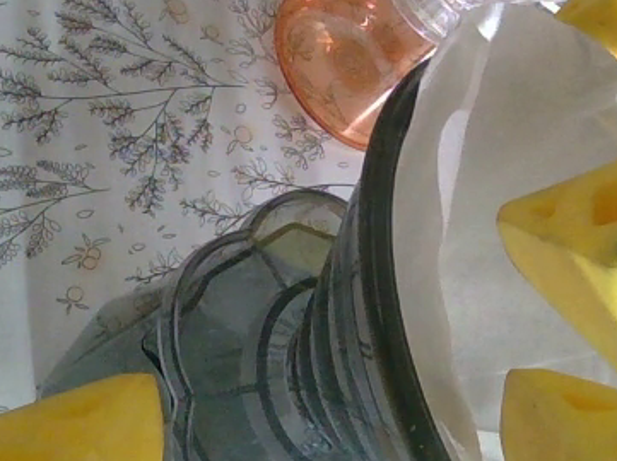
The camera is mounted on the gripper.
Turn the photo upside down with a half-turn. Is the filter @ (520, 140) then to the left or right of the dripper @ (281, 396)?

left

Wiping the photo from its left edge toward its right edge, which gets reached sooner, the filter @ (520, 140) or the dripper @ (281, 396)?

the dripper

